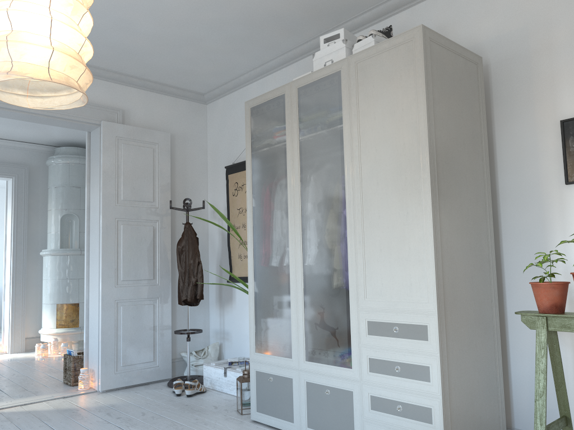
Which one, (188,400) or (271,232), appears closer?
(188,400)

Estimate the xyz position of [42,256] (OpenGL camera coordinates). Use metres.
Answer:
(-3.37, -0.45, -6.86)

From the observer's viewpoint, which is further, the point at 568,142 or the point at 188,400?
the point at 188,400

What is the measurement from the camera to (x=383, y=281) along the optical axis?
2544mm

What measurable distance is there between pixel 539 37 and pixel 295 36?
1820 millimetres

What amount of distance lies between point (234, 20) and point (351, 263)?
2.07 metres

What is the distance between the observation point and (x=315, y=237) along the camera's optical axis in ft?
17.2

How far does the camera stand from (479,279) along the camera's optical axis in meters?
2.61

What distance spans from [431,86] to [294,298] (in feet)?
4.72

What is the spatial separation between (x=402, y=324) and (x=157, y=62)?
3.17 meters

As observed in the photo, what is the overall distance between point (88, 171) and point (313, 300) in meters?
2.54

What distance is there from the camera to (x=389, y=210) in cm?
254

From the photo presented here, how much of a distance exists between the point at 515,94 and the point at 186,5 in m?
2.21

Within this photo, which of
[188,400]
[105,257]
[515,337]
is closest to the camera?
[515,337]

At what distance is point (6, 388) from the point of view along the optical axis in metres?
4.45

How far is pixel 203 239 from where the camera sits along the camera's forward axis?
5072mm

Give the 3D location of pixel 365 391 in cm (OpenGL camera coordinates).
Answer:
(41, -87, -260)

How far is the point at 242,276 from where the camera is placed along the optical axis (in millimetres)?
4608

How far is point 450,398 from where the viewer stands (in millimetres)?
2328

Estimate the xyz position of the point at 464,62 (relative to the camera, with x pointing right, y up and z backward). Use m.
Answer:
(0.96, 0.88, -2.70)

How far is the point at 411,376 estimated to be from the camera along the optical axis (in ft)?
7.87

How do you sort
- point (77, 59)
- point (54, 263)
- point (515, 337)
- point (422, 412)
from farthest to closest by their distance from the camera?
point (54, 263)
point (515, 337)
point (422, 412)
point (77, 59)

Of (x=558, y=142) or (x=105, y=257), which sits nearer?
(x=558, y=142)
